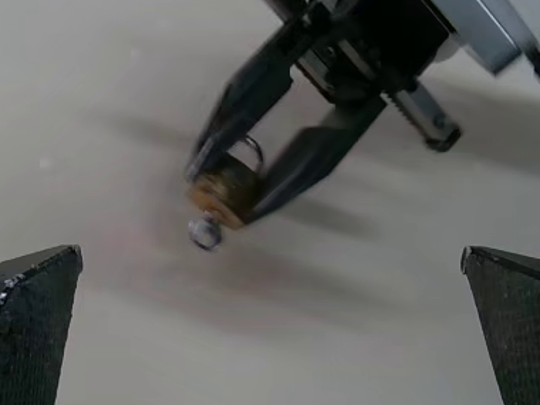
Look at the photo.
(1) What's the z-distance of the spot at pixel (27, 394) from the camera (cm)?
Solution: Somewhere near 7.3 cm.
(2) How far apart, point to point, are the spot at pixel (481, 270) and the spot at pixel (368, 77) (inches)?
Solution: ~4.4 in
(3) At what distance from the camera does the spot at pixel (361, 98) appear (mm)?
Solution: That's 206 mm.
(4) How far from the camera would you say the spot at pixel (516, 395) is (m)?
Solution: About 0.087 m from the camera.
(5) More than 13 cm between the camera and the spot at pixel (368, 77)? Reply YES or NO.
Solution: YES
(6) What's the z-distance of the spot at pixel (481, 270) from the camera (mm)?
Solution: Roughly 102 mm.
